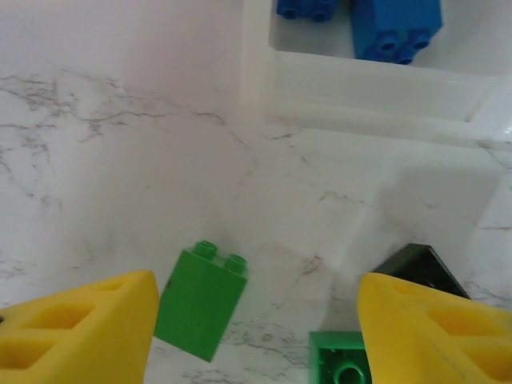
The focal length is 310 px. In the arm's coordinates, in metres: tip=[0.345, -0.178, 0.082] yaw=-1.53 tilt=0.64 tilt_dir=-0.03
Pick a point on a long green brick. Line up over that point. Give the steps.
Long green brick: at (344, 365)
Where the gripper would land: (251, 262)
Error right in the image ≈ 0.041 m
Error up in the image ≈ -0.043 m
Image right, in the arm's axes = (cos(yaw), sin(yaw)) = (cos(-1.53), sin(-1.53)) = (0.041, -0.999)
Image up, in the arm's axes = (-sin(yaw), cos(yaw)) = (0.999, 0.041)
Move = error right × image right + error up × image up = 0.041 × (0.041, -0.999) + (-0.043) × (0.999, 0.041) = (-0.041, -0.043) m
New position = tip + move = (0.345, -0.178) + (-0.041, -0.043) = (0.304, -0.221) m
Distance to move = √((-0.041)² + (-0.043)²) = 0.059 m
Lined up before moving (within 0.02 m)? 0.059 ≥ 0.02, so no
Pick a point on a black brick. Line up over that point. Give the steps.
Black brick: at (416, 268)
Where the gripper would land: (251, 262)
Error right in the image ≈ 0.075 m
Error up in the image ≈ 0.001 m
Image right, in the arm's axes = (cos(yaw), sin(yaw)) = (cos(-1.53), sin(-1.53)) = (0.041, -0.999)
Image up, in the arm's axes = (-sin(yaw), cos(yaw)) = (0.999, 0.041)
Move = error right × image right + error up × image up = 0.075 × (0.041, -0.999) + 0.001 × (0.999, 0.041) = (0.004, -0.075) m
New position = tip + move = (0.345, -0.178) + (0.004, -0.075) = (0.349, -0.253) m
Distance to move = √(0.004² + (-0.075)²) = 0.075 m
Lined up before moving (within 0.02 m)? 0.075 ≥ 0.02, so no
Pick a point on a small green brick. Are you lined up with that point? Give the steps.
Small green brick: at (200, 303)
Where the gripper would land: (251, 262)
Error right in the image ≈ -0.023 m
Error up in the image ≈ -0.014 m
Image right, in the arm's axes = (cos(yaw), sin(yaw)) = (cos(-1.53), sin(-1.53)) = (0.041, -0.999)
Image up, in the arm's axes = (-sin(yaw), cos(yaw)) = (0.999, 0.041)
Move = error right × image right + error up × image up = -0.023 × (0.041, -0.999) + (-0.014) × (0.999, 0.041) = (-0.015, 0.022) m
New position = tip + move = (0.345, -0.178) + (-0.015, 0.022) = (0.330, -0.156) m
Distance to move = √((-0.015)² + 0.022²) = 0.027 m
Lined up (within 0.02 m)? 0.027 ≥ 0.02, so no
